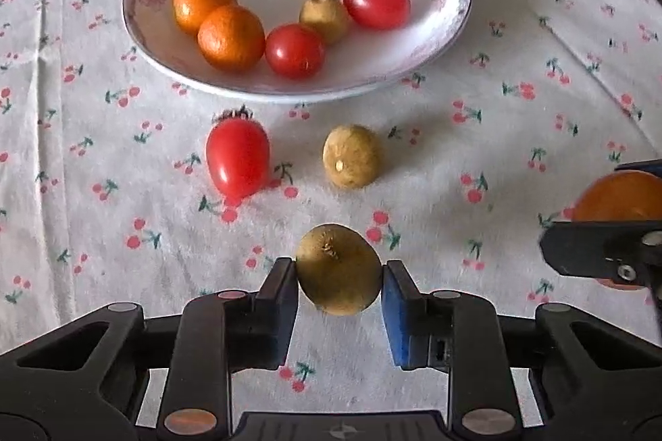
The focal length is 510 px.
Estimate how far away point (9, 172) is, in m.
0.21
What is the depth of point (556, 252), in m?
0.15
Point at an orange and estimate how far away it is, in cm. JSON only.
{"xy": [627, 198], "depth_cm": 14.5}
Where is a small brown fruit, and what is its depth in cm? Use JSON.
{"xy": [338, 269], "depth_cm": 14.5}
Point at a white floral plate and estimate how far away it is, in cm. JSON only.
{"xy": [435, 37], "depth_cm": 23.7}
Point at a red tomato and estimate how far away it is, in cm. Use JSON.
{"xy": [237, 156], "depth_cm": 19.9}
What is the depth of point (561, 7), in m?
0.29
